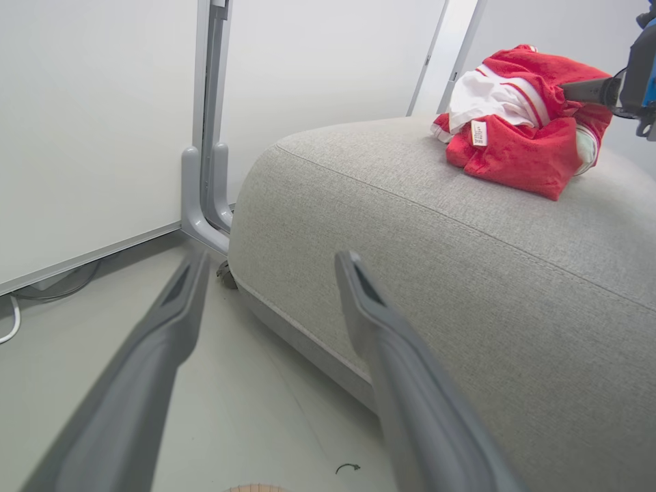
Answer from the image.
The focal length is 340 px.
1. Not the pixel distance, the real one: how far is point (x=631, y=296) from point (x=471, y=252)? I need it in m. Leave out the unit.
0.118
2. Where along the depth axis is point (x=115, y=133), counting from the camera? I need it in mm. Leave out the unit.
484
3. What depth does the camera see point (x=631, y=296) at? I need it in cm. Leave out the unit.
28.4
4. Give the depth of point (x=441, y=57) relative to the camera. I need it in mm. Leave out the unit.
1353
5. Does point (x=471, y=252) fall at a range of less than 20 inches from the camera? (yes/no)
yes
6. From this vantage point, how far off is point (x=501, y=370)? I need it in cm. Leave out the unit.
32.1
